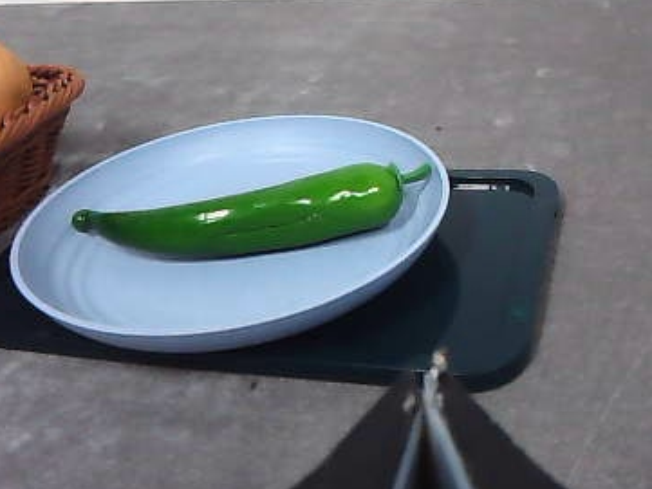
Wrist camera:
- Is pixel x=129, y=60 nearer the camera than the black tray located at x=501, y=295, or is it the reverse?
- the black tray located at x=501, y=295
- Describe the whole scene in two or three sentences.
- A shiny green chili pepper lies on a light blue plate, which rests on a dark tray or board on a gray surface. Part of a brown wicker basket holding a rounded tan item is visible at the left edge. The dark tips of a gripper reach in from the bottom.
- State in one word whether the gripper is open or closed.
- Closed
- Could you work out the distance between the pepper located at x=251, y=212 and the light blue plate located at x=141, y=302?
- 2.5 in
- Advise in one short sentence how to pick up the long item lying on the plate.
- Grip it across the middle of its body, with the jaws closing on its narrow sides.
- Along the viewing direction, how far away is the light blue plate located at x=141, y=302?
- 14.7 in
